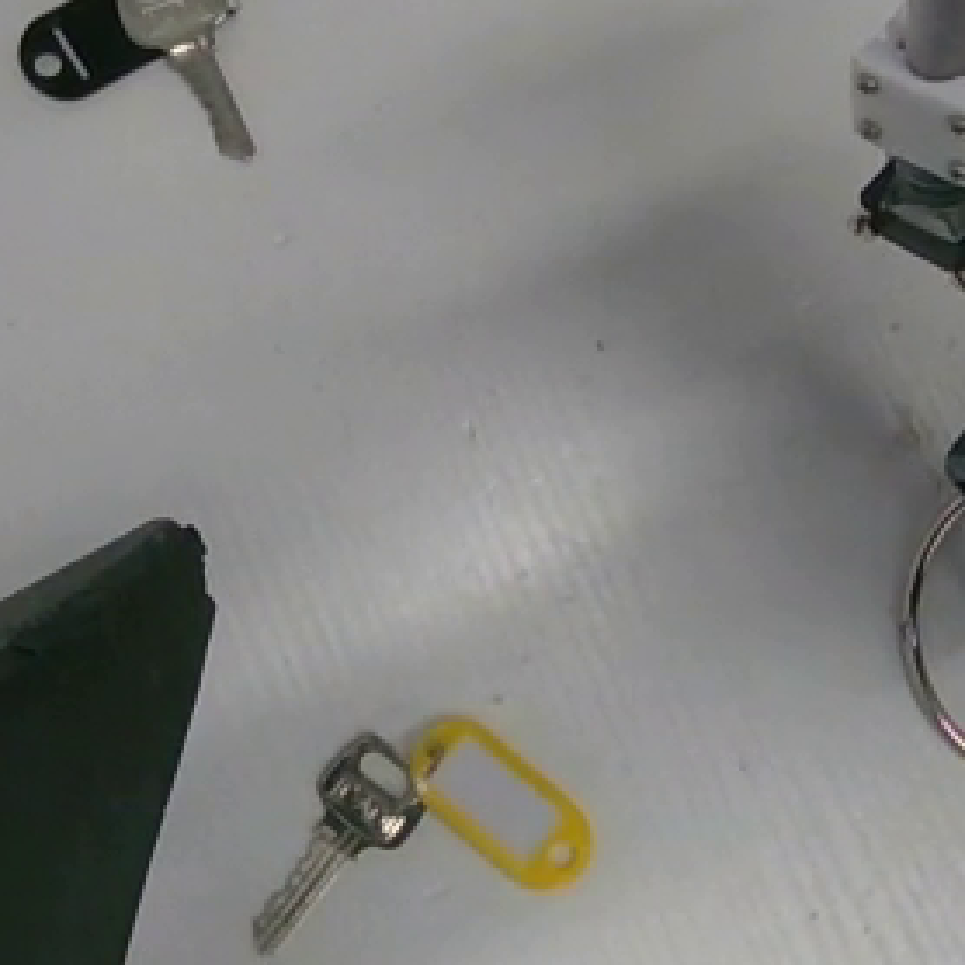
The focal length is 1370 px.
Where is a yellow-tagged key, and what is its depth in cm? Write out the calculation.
Pixel: (477, 782)
Opposite edges: (421, 736), (579, 872)
Size in pixels = √((579 − 421)² + (872 − 736)²) = 208 px
Real size ≈ 4.9 cm
Depth = focal length × real size / size in pixels = 1370 × 4.9 / 208 = 32.3 cm
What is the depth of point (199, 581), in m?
0.15
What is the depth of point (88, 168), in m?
0.32
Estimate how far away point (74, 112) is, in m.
0.33
